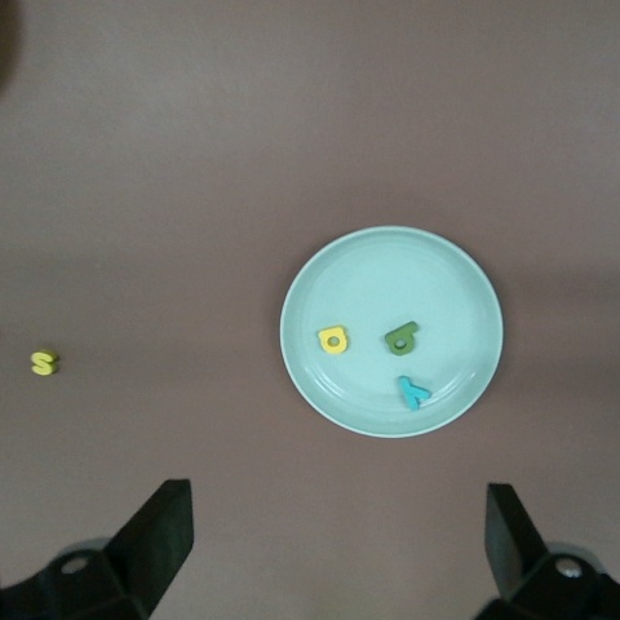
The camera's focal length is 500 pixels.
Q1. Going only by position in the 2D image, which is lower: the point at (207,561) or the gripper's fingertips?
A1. the point at (207,561)

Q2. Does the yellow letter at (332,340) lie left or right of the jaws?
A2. left

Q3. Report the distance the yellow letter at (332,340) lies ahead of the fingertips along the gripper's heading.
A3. 30.8cm

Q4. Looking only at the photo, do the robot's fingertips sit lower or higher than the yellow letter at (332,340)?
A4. lower

